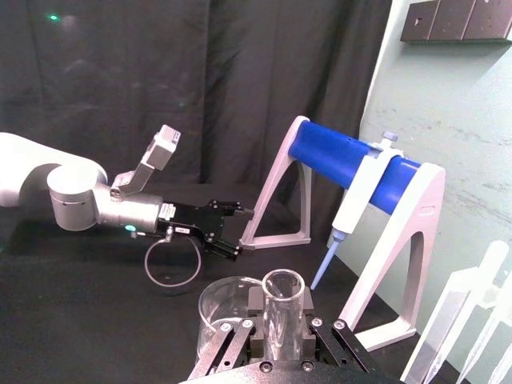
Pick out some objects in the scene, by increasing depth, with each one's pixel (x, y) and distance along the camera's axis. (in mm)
1. clear glass beaker: [226, 299], 359 mm
2. black curtain: [95, 80], 768 mm

